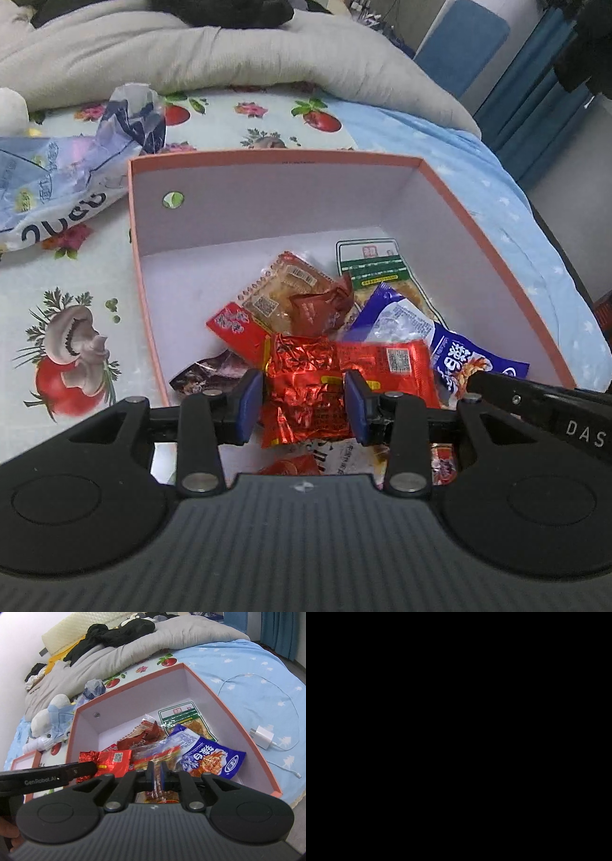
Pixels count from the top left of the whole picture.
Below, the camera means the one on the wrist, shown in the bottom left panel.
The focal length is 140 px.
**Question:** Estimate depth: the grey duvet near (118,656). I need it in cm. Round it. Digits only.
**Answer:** 60

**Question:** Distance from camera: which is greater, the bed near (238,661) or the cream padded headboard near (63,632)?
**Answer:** cream padded headboard

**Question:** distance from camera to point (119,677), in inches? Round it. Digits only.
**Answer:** 24

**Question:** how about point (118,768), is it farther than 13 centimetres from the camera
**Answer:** Yes

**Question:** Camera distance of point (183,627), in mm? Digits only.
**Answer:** 599

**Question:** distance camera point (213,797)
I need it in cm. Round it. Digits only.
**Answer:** 6

